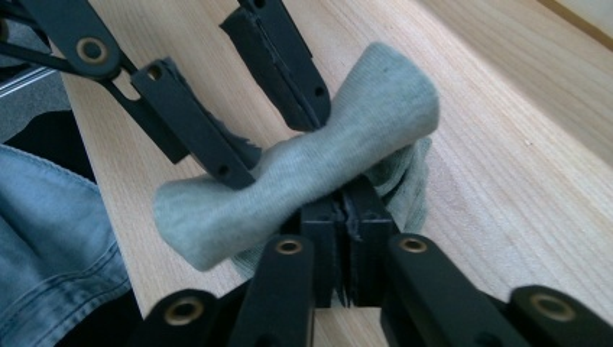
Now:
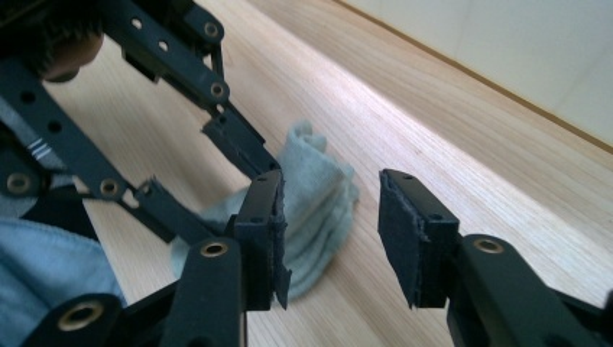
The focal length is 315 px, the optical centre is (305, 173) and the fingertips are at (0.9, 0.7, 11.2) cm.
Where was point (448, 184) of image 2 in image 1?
[569, 194]
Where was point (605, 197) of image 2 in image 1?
out of view
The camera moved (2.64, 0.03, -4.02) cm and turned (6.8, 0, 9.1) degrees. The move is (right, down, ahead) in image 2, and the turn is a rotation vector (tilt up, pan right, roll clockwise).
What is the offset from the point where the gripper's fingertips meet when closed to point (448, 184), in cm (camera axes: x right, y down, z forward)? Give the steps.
In image 1: (569, 194)
Lens distortion: small
Without the rotation = (569, 194) rotated by (-6.8, 0, -9.1) degrees = (574, 189)
Parallax in x = 574 - 448 = 126 px
Pixels from centre = 574 - 305 = 269 px
Depth = (focal length * move right - pixels from centre * move ahead) / parallax = (315 * 2.64 - 269 * (-4.02)) / 126 = (831.6 - (-1081.38)) / 126 = 1912.98 / 126 = 15.2 cm
Right of the camera = (x - centre x) * depth / focal length = (448 - 305) * 15.2 / 315 = 6.9 cm
Down from the camera = (y - centre y) * depth / focal length = (184 - 173) * 15.2 / 315 = 0.5 cm
Offset = (right, down, depth) - fingertips = (6.9, 0.5, 15.2) - (0.9, 0.7, 11.2) = (6.0, -0.2, 4.0) cm
Between the fingers? no
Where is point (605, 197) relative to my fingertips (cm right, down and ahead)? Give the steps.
In image 1: out of view, so can't triangulate
Depth by eye ≈ 13.7 cm
Right of the camera = (x - centre x) * depth / focal length = (605 - 305) * 13.7 / 315 = 13.0 cm
Down from the camera = (y - centre y) * depth / focal length = (197 - 173) * 13.7 / 315 = 1.0 cm
Offset = (right, down, depth) - fingertips = (13.0, 1.0, 13.7) - (0.9, 0.7, 11.2) = (12.1, 0.3, 2.5) cm
Between the fingers? no
